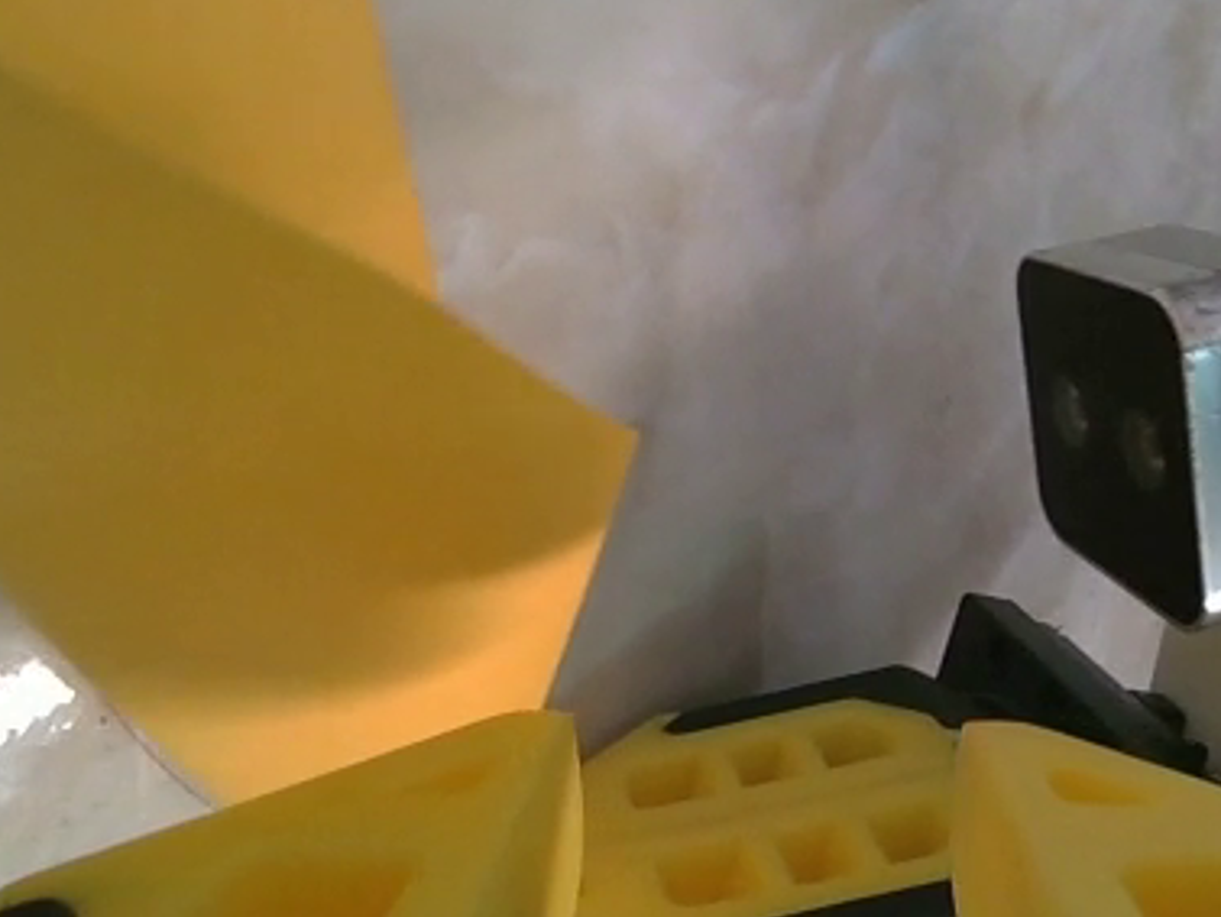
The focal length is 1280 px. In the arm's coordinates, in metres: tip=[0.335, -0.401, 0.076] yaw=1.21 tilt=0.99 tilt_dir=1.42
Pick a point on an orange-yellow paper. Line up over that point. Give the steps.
Orange-yellow paper: pixel (85, 234)
Spot straight below the gripper: (299, 577)
Error right in the picture ≈ -0.016 m
Error up in the picture ≈ 0.036 m
Picture right, in the arm's axes = (cos(yaw), sin(yaw)) = (cos(1.21), sin(1.21)) = (0.353, 0.936)
Picture up, in the arm's axes = (-sin(yaw), cos(yaw)) = (-0.936, 0.353)
Move = error right × picture right + error up × picture up = -0.016 × (0.353, 0.936) + 0.036 × (-0.936, 0.353) = (-0.039, -0.002) m
Goal = tip + move = (0.335, -0.401) + (-0.039, -0.002) = (0.296, -0.403) m
Distance to move = √((-0.039)² + (-0.002)²) = 0.039 m
Already lined up (within 0.02 m)? 0.039 ≥ 0.02, so no
